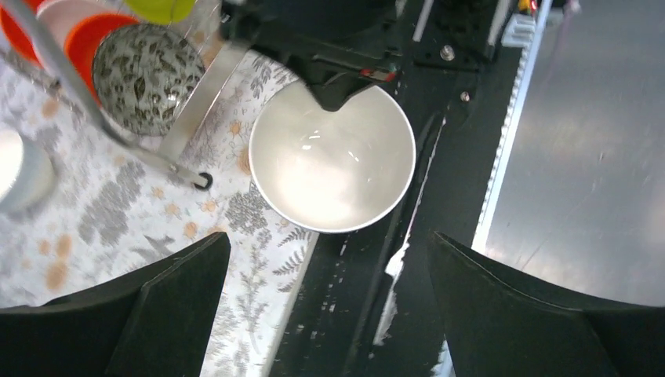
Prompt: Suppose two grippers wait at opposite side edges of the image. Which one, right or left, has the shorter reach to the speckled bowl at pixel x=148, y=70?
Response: Left.

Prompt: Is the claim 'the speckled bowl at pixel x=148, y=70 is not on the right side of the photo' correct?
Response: Yes.

